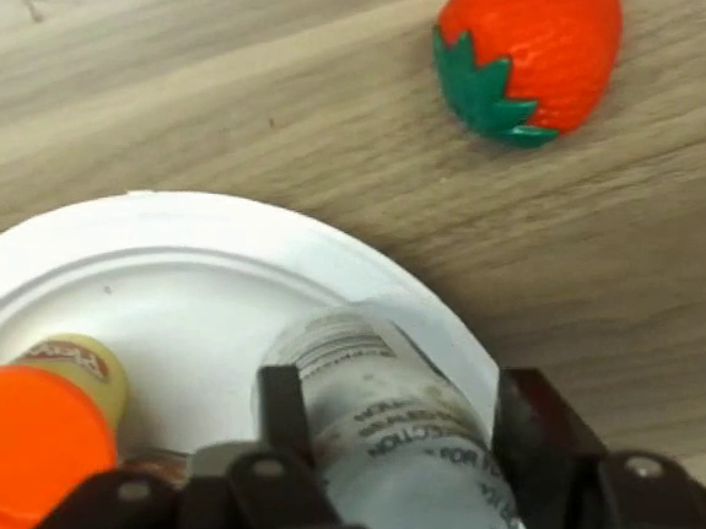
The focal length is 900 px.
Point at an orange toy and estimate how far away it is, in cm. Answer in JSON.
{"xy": [538, 47], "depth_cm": 21.2}
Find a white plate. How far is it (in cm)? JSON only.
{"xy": [188, 222], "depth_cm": 25.4}
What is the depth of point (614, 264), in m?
0.266
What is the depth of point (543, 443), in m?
0.142
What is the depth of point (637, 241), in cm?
26.3
